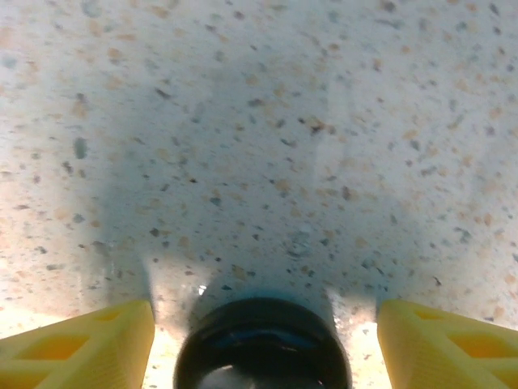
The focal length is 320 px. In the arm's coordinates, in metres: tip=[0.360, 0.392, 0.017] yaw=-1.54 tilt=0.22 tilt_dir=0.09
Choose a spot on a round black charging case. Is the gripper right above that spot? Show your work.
Round black charging case: pixel (261, 349)
Where the gripper would land: (264, 315)
Error right in the image ≈ 0.000 m
Error up in the image ≈ 0.001 m
Image right, in the arm's axes = (cos(yaw), sin(yaw)) = (cos(-1.54), sin(-1.54)) = (0.031, -1.000)
Image up, in the arm's axes = (-sin(yaw), cos(yaw)) = (1.000, 0.031)
Move = error right × image right + error up × image up = 0.000 × (0.031, -1.000) + 0.001 × (1.000, 0.031) = (0.001, 0.000) m
Goal = tip + move = (0.360, 0.392) + (0.001, 0.000) = (0.361, 0.392) m
Distance to move = √(0.001² + 0.000²) = 0.001 m
Lined up (within 0.02 m)? 0.001 < 0.02, so yes
